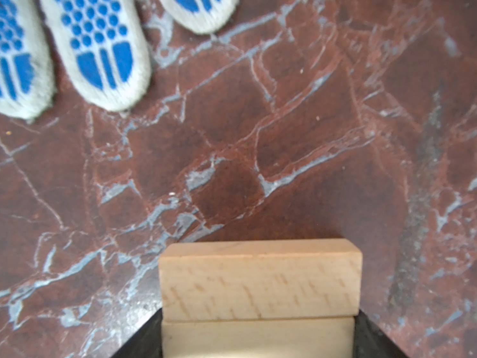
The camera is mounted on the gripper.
quick check: the dotted glove at pixel (99, 60) left or right of the tool tip
I'd say left.
Seen from my wrist camera, is the dotted glove at pixel (99, 60) above or below my line, and how far? (Unit: inches)
Go 4 inches up.
Quick one: depth of the dotted glove at pixel (99, 60)? (Unit: inches)
Close to 3 inches.
